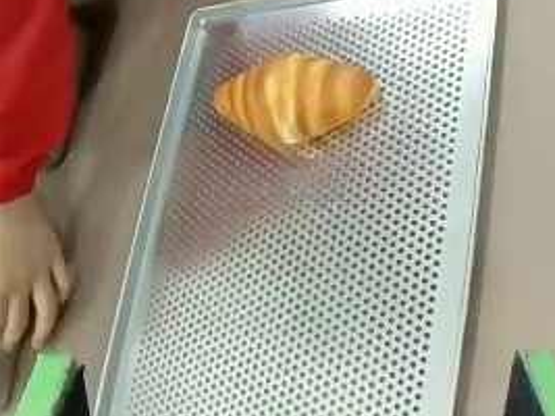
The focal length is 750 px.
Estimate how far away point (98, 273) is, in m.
0.667
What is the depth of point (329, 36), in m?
0.624
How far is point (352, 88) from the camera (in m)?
0.555
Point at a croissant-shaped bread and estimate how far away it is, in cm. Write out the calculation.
Location: (294, 96)
Endpoints: (278, 57), (315, 136)
Size in pixels = √((315 − 278)² + (136 − 57)²) = 87 px
Actual size ≈ 6.7 cm
Depth = focal length × actual size / size in pixels = 750 × 6.7 / 87 = 57.8 cm
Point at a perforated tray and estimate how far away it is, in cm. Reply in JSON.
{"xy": [285, 346], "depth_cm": 53.6}
